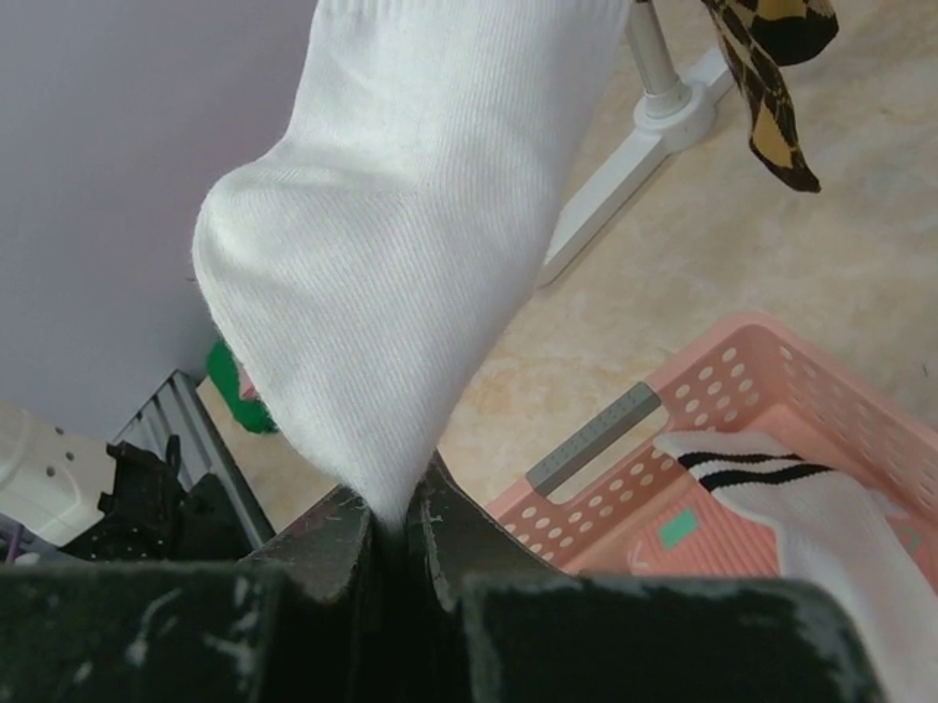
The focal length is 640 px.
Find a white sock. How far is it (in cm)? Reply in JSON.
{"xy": [374, 235], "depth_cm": 11.1}
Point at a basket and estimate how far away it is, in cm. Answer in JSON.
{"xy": [749, 380], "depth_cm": 33.7}
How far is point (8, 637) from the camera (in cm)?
3.1
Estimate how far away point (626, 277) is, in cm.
47.1
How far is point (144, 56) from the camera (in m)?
0.63
